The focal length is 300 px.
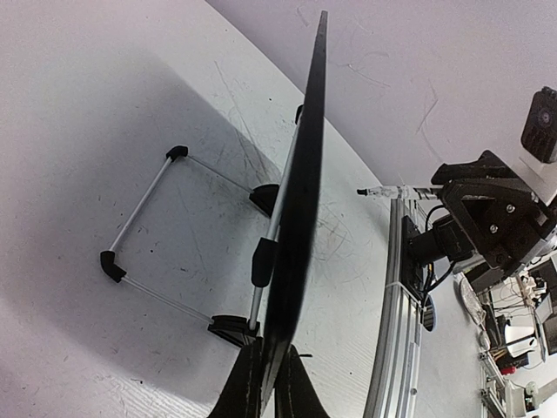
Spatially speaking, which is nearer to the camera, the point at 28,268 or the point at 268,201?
the point at 28,268

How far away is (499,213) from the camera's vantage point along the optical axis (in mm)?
183

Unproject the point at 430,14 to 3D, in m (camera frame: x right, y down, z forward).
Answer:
(0.308, -0.365, 0.435)

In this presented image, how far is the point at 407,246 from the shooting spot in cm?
53.2

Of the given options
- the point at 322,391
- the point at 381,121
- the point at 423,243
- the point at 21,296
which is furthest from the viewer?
the point at 381,121

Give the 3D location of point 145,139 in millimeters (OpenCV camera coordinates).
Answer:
(-126, -64, 277)

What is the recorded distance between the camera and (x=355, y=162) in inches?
23.75

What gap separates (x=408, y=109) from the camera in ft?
1.84

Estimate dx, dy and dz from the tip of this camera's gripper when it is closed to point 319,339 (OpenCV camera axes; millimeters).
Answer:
(54, 99, 211)

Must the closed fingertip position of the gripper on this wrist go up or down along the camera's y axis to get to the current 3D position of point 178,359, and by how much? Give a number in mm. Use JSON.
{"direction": "down", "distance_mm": 68}

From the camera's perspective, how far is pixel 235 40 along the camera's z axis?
524 mm

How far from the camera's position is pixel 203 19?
48.8cm

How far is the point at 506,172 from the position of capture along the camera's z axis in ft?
0.62

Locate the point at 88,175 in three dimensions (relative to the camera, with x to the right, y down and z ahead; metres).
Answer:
(-0.155, -0.024, 0.218)

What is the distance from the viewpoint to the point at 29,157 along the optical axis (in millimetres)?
185

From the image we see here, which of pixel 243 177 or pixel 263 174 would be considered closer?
pixel 243 177

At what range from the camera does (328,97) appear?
0.61 metres

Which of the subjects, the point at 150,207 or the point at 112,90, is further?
the point at 112,90

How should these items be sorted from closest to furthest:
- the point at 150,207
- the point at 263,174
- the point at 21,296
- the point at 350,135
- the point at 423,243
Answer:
the point at 21,296 → the point at 150,207 → the point at 263,174 → the point at 423,243 → the point at 350,135

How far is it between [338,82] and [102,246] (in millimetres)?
555

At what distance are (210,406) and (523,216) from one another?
0.29m

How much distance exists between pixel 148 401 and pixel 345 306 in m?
0.27

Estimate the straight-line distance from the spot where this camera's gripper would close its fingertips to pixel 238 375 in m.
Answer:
0.02

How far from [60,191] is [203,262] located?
0.14 metres

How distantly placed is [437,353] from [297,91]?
592mm

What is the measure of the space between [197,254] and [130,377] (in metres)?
0.12

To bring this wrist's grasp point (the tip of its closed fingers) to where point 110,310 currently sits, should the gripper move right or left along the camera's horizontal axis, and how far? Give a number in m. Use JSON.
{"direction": "left", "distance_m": 0.117}
